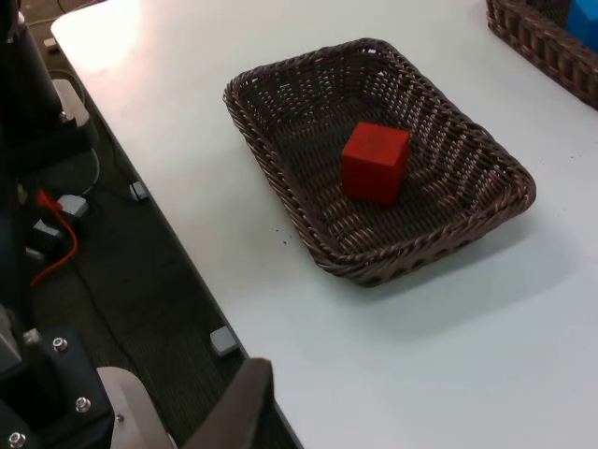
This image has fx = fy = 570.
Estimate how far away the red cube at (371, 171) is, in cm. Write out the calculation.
Actual size ~ 6.7 cm
Edge pixels: (366, 199), (381, 126)
Size in the image = sqrt((381 - 366)**2 + (199 - 126)**2) = 75 px
Depth = focal length * actual size / size in the image = 570 * 6.7 / 75 = 50.9 cm
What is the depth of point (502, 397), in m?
0.406
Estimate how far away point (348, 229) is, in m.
0.512
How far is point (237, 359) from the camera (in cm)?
125.7
